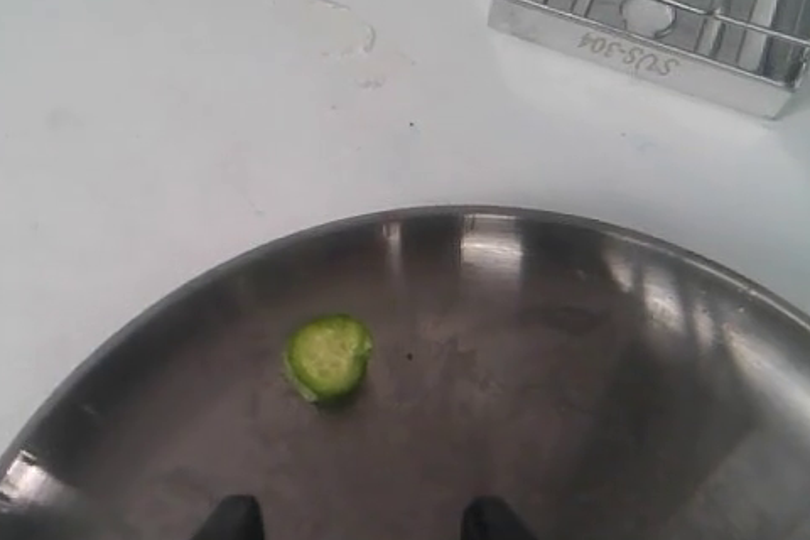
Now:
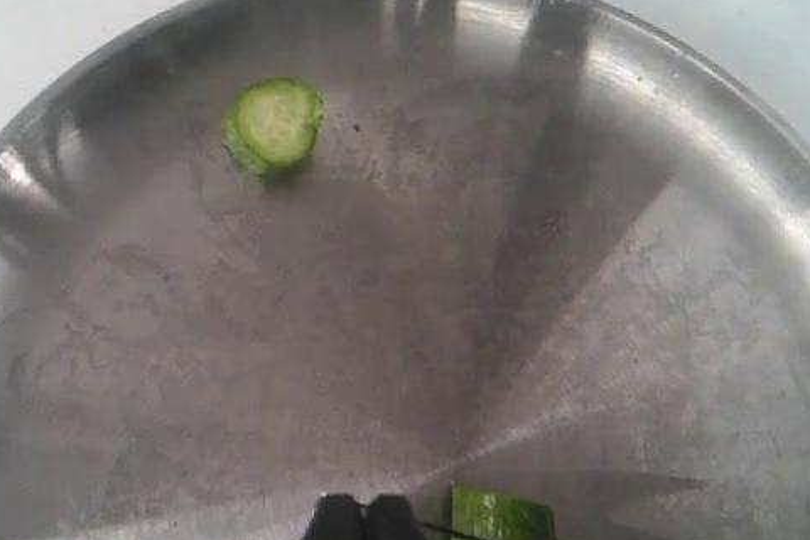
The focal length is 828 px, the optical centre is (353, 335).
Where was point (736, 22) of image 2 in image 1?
[809, 253]
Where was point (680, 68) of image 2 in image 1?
[745, 300]
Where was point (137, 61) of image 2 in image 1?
[206, 299]
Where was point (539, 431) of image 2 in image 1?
out of view
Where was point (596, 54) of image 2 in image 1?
[653, 288]
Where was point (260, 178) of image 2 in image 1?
[313, 404]
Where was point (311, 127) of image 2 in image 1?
[361, 359]
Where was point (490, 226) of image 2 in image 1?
[545, 457]
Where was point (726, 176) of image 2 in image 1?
[804, 411]
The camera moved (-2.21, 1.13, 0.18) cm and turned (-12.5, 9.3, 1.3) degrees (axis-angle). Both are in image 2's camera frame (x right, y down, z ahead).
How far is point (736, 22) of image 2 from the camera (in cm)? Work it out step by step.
Match in image 1: (809, 253)
Lens distortion: small
Without the rotation = (809, 253) rotated by (12.5, -9.3, -1.3) degrees = (659, 67)
Parallax in x = 659 - 736 = -77 px
Pixels from centre = 659 - 353 = 306 px
Depth = (focal length * move right - pixels from centre * move ahead) / parallax = (828 * (-2.21) - 306 * 0.18) / (-77) = (-1829.88 - 55.08) / (-77) = -1884.96 / (-77) = 24.5 cm
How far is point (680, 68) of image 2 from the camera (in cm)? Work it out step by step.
Match in image 1: (745, 300)
Lens distortion: small
Without the rotation = (745, 300) rotated by (12.5, -9.3, -1.3) degrees = (598, 115)
Parallax in x = 598 - 680 = -82 px
Pixels from centre = 598 - 353 = 245 px
Depth = (focal length * move right - pixels from centre * move ahead) / parallax = (828 * (-2.21) - 245 * 0.18) / (-82) = (-1829.88 - 44.1) / (-82) = -1873.98 / (-82) = 22.9 cm
